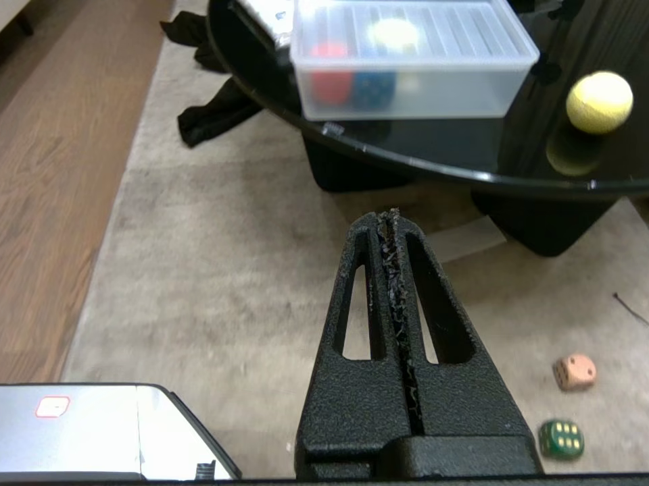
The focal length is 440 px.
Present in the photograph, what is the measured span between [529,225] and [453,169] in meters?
0.440

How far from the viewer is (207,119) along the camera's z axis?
43.53 inches

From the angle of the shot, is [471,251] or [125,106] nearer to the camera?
[471,251]

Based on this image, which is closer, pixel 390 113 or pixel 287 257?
pixel 390 113

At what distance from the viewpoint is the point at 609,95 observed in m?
0.433

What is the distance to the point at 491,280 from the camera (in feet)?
2.720

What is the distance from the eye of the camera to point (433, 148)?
462 millimetres

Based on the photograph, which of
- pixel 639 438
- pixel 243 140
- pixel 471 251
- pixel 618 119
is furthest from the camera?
pixel 243 140

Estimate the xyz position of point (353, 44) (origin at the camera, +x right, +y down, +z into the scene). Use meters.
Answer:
(0.033, -0.223, 0.485)

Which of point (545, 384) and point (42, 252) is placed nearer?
point (545, 384)

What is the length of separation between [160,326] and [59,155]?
0.606m

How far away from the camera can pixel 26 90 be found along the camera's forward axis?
1287 millimetres

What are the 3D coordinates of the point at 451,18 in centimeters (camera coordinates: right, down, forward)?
(15.2, -26.9, 51.4)

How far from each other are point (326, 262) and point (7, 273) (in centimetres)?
63.4

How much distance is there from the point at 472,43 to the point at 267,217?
0.568m

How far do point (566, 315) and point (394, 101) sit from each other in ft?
1.853

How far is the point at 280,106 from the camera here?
20.08 inches

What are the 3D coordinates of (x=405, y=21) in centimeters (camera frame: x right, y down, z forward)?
(9.7, -26.5, 51.7)

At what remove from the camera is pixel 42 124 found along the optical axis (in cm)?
118.6

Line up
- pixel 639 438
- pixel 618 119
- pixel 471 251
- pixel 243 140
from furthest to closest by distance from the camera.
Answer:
pixel 243 140
pixel 471 251
pixel 639 438
pixel 618 119

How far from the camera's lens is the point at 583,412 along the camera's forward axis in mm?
678

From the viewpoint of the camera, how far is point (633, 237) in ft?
2.872

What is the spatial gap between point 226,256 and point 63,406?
44.7cm
